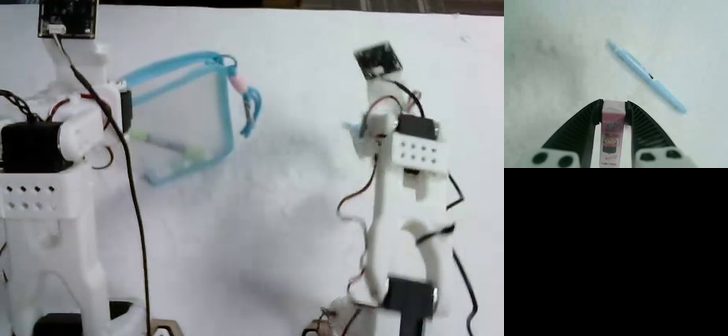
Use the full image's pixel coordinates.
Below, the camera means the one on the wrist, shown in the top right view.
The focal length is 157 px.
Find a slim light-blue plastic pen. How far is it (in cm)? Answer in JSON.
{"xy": [645, 75], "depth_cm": 22.4}
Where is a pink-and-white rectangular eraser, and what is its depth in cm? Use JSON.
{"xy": [612, 133], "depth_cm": 12.5}
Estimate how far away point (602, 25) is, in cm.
20.9
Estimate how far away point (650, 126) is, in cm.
10.0
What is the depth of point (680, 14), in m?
0.229
